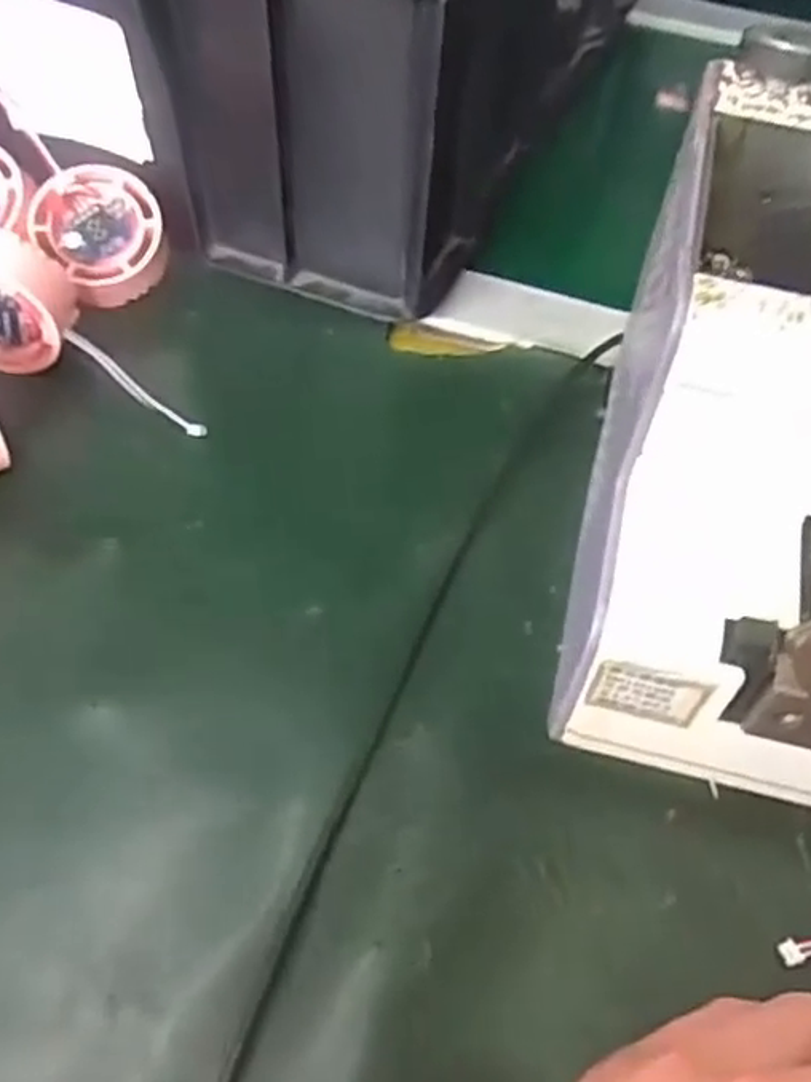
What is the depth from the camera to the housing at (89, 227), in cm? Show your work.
Opposite edges: (97, 163), (97, 307)
True size across the view ≈ 6.3 cm
Size in the image = 307 - 163 = 144 px
Focal length ≈ 970 px
Distance = focal length × true size / size in the image = 970 × 6.3 / 144 = 42.4 cm
